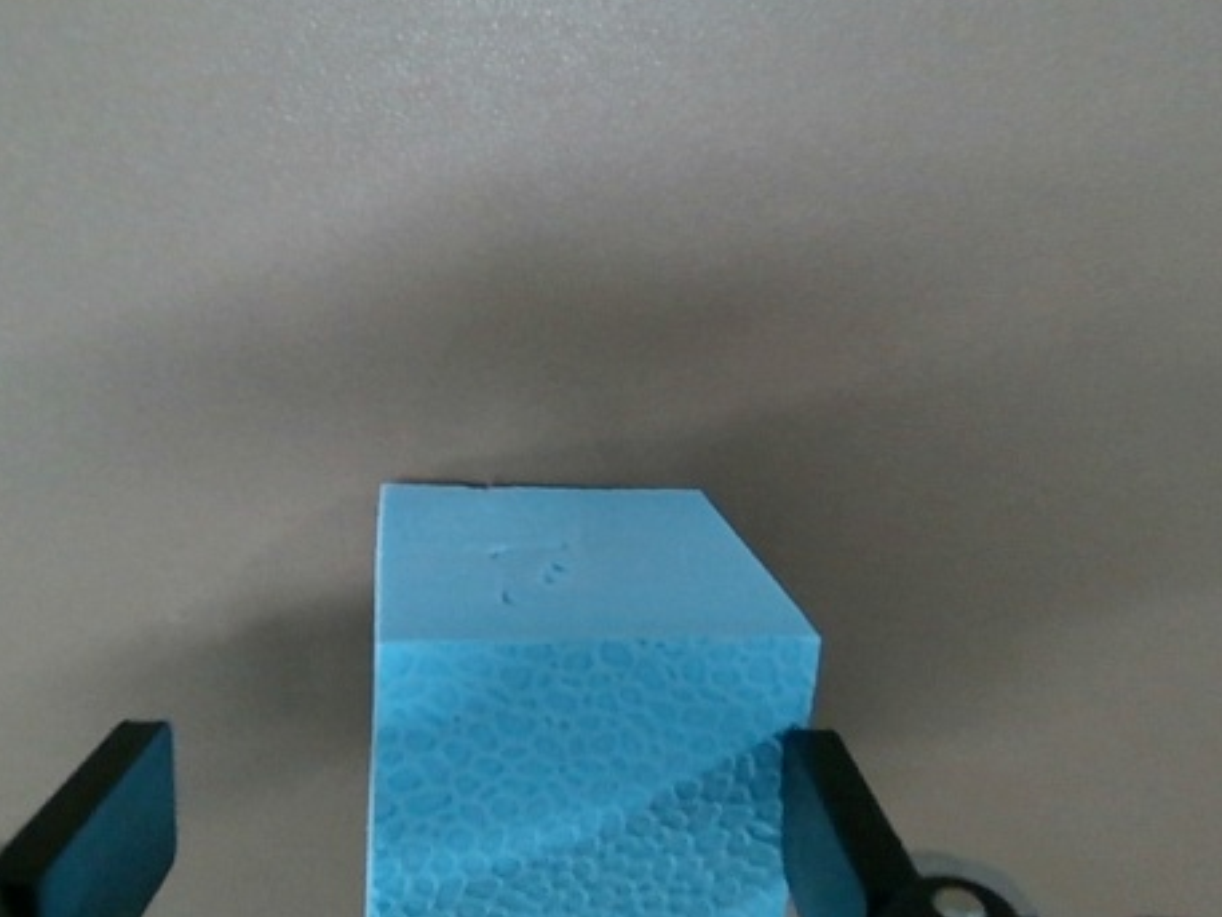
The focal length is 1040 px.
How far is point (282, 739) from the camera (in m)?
0.203
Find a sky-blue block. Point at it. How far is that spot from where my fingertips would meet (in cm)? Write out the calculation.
Where the fingertips would meet: pixel (480, 748), depth: about 16.4 cm
Sky-blue block: pixel (600, 667), depth: about 13.9 cm
Forward = object depth - fingertip depth = 13.9 - 16.4 = -2.5 cm
Right of the fingertips: about 1.8 cm
Down from the fingertips: about -2.1 cm
Straight-line distance = sqrt(forward^2 + right^2 + down^2) = sqrt((-2.5)^2 + 1.8^2 + (-2.1)^2) = 3.7 cm
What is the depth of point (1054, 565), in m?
0.192
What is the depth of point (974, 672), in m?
0.197
